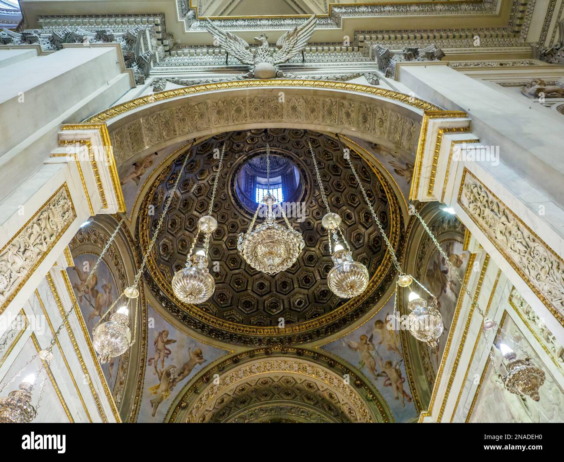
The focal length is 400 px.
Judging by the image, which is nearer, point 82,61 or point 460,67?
point 82,61

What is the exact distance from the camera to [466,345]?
643 centimetres

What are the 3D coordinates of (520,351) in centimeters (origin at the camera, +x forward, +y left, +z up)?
(521, -311, -157)

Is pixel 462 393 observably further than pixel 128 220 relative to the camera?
No

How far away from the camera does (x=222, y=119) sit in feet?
23.8

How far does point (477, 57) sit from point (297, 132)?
4.74 meters

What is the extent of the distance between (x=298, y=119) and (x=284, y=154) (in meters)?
4.62

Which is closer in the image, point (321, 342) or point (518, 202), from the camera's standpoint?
point (518, 202)

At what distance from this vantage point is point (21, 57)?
627cm

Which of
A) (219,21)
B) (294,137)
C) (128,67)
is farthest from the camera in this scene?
(294,137)

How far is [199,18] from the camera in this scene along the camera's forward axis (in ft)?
30.1

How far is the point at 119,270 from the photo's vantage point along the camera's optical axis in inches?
368

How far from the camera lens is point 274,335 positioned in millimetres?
12273

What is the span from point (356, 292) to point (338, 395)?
778 cm

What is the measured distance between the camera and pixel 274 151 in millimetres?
11945

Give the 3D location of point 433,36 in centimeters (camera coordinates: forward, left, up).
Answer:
(845, -321, 411)

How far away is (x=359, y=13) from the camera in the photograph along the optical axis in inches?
345

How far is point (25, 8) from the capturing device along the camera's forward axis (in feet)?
26.5

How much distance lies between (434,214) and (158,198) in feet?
21.9

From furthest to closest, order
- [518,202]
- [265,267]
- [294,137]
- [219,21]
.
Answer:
1. [294,137]
2. [219,21]
3. [265,267]
4. [518,202]

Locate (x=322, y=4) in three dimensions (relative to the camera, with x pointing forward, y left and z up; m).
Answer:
(11.02, -1.11, 6.25)

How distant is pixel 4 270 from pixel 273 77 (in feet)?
17.9

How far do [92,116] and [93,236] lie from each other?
3242 millimetres
